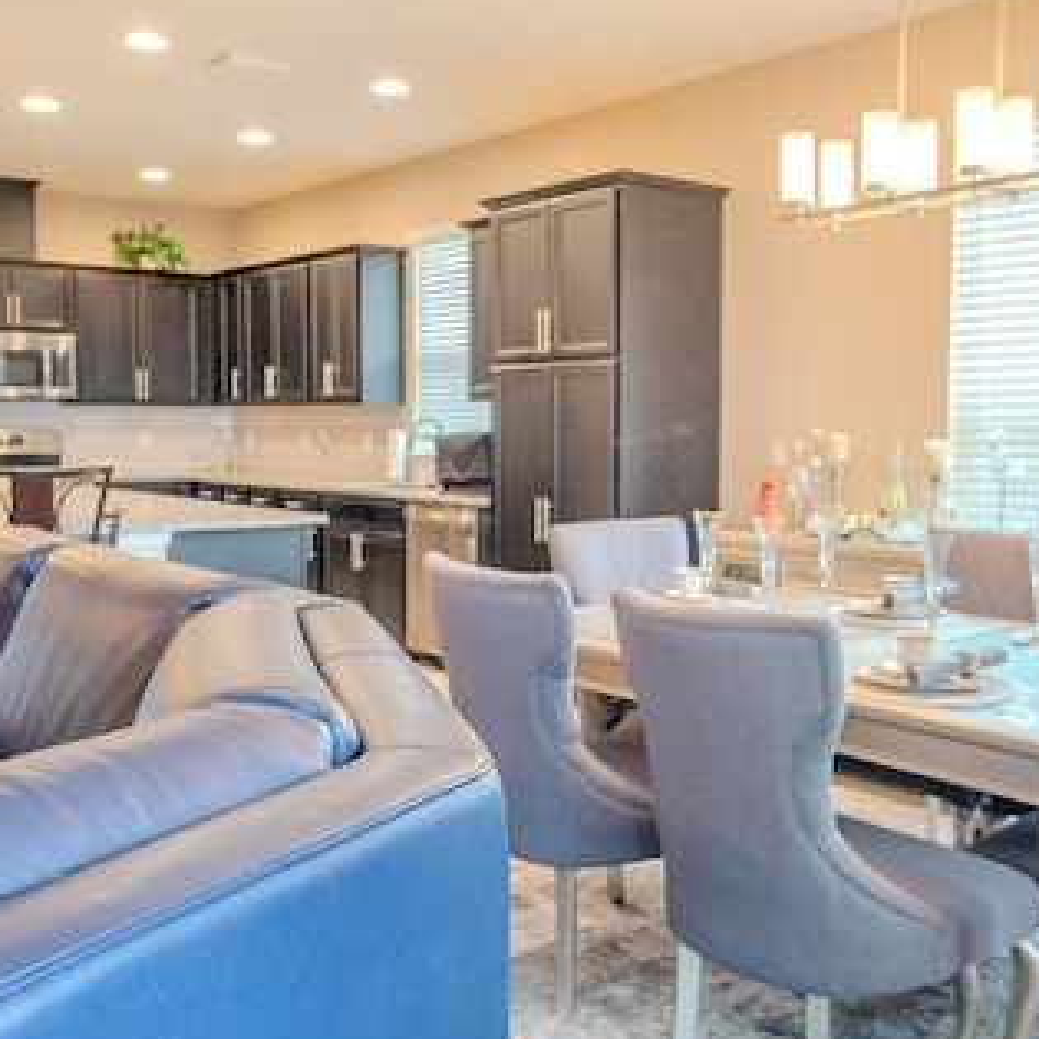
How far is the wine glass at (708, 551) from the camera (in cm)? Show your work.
Edges: (707, 510), (706, 591)
True span ≈ 21.1 cm
Apparent span = √((707 - 706)² + (591 - 510)²) = 81 px
Focal length ≈ 1220 px
Distance from the camera = focal length × true span / apparent span = 1220 × 21.1 / 81 = 317.8 cm
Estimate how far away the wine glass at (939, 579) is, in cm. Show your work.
Edges: (931, 526), (937, 620)
True span ≈ 22.5 cm
Apparent span = √((937 - 931)² + (620 - 526)²) = 94 px
Distance from the camera = focal length × true span / apparent span = 1220 × 22.5 / 94 = 292.0 cm
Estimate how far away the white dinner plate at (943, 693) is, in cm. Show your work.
Edges: (849, 680), (1013, 695)
True span ≈ 30.3 cm
Apparent span = √((1013 - 849)² + (695 - 680)²) = 165 px
Distance from the camera = focal length × true span / apparent span = 1220 × 30.3 / 165 = 224.0 cm
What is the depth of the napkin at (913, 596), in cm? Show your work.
Edges: (880, 594), (954, 594)
True span ≈ 18.6 cm
Apparent span = 954 - 880 = 74 px
Distance from the camera = focal length × true span / apparent span = 1220 × 18.6 / 74 = 306.6 cm
